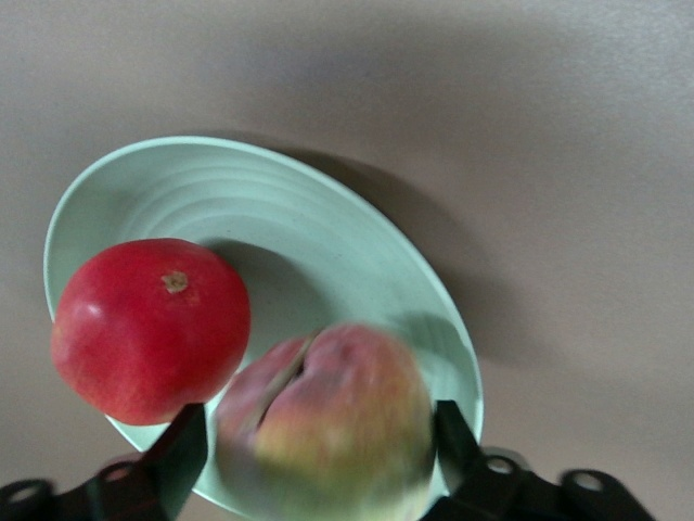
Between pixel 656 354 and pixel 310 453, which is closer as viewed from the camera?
pixel 310 453

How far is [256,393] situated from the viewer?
0.443ft

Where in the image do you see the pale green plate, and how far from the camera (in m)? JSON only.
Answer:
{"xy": [271, 206], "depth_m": 0.178}

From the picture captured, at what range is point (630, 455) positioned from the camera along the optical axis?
7.16 inches

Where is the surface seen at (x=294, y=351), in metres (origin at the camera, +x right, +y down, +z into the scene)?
(-0.019, 0.031, 0.148)

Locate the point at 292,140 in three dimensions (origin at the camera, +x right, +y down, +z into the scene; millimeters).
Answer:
(-23, -50, 171)

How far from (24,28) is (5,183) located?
9.3 centimetres

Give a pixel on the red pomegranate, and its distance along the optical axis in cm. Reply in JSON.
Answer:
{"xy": [148, 326], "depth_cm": 15.0}

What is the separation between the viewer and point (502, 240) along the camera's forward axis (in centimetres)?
16.2

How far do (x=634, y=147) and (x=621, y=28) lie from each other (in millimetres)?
36

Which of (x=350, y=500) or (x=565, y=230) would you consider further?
(x=565, y=230)

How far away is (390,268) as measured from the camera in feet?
0.56

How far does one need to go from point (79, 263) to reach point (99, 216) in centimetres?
3.3

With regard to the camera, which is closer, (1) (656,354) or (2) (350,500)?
(2) (350,500)

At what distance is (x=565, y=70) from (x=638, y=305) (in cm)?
9.0

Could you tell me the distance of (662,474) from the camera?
18.1 centimetres

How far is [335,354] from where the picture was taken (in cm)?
14.1

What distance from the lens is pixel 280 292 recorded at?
0.653 feet

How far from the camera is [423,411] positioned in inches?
5.31
